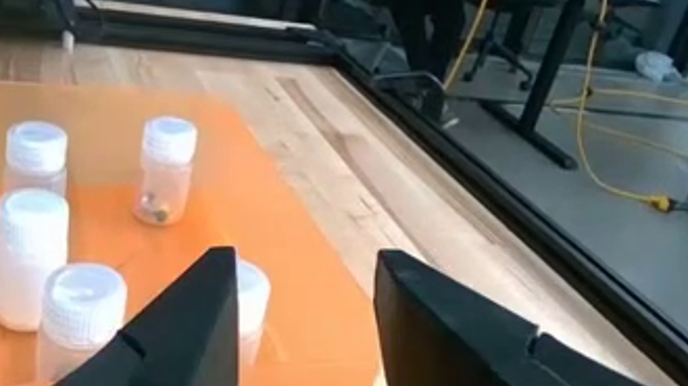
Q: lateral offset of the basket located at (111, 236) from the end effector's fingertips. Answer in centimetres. Left by 9 centimetres.
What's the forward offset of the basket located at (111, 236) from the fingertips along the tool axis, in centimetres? Approx. 27 centimetres.
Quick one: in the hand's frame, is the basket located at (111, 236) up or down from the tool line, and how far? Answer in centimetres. Down by 13 centimetres.
